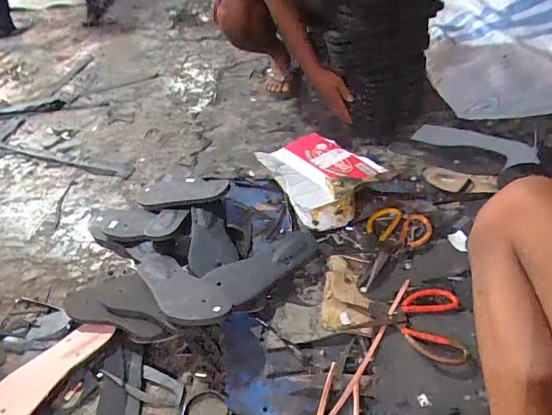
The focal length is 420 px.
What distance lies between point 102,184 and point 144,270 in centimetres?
39.0

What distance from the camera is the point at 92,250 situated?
3.005 feet

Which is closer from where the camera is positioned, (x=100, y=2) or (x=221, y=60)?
(x=221, y=60)

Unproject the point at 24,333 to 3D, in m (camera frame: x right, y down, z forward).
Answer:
(-0.465, 0.232, 0.780)

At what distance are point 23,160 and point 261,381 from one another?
987 mm

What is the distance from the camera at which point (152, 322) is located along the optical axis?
69.5 centimetres

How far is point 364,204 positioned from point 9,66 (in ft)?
5.027

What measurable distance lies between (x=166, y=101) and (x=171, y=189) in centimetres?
49.8

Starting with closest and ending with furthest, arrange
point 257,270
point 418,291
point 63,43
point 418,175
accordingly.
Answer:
point 418,291, point 257,270, point 418,175, point 63,43

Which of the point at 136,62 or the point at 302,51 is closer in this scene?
the point at 302,51

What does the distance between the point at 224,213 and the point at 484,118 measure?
73.1 cm

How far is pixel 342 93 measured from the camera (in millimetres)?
1074

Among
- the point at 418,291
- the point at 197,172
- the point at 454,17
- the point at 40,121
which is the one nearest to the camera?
the point at 418,291

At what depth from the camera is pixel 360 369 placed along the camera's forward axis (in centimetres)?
62.3

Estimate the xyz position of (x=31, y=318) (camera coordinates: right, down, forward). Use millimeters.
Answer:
(-468, 212, 805)

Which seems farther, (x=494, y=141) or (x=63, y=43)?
(x=63, y=43)

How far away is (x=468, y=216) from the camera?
0.836 meters

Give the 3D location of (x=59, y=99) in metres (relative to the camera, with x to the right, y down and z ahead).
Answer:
(-0.722, -0.359, 1.406)

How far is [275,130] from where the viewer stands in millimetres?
1192

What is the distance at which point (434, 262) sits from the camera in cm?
77.5

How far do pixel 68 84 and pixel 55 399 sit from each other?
3.811 ft

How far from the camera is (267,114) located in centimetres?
122.2

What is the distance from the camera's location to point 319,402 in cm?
58.9
